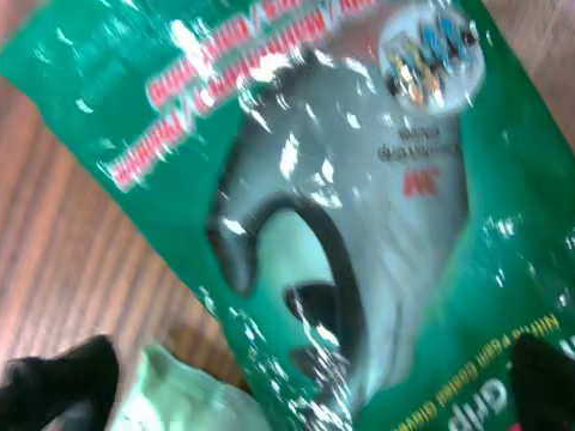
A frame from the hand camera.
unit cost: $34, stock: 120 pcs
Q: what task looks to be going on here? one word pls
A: Picking
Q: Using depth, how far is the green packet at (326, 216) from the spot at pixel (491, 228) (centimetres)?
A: About 5.3 cm.
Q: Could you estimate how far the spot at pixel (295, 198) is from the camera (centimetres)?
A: About 11.9 cm.
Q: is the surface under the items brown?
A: Yes, the surface is brown.
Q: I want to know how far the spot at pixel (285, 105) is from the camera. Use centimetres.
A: About 12.0 cm.
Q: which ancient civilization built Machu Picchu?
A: Machu Picchu was built by the Inca.
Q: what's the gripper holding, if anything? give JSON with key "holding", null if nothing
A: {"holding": null}
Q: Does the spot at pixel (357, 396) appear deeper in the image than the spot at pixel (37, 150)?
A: No.
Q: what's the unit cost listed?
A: The unit cost is $34.
